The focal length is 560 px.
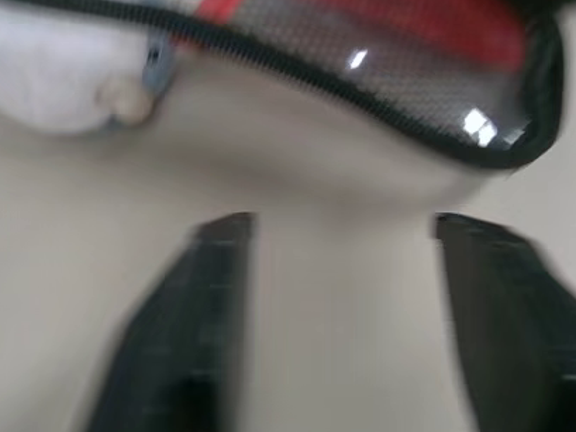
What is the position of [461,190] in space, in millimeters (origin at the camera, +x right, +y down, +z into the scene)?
(57, -8, 182)

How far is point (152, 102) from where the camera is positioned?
17.7 cm

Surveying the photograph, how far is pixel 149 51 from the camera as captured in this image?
0.556 ft

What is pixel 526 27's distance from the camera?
21.1 cm

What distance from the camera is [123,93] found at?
0.560 ft

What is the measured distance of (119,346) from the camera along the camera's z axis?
74 mm

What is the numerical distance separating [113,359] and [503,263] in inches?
2.17

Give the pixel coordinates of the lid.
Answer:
(371, 28)

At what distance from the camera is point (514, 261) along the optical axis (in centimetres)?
8.1

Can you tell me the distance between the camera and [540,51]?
0.661 feet

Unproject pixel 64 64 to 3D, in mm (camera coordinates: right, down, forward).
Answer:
(-66, -45, 162)

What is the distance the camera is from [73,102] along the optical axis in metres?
0.172

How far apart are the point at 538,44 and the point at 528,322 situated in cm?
16.6
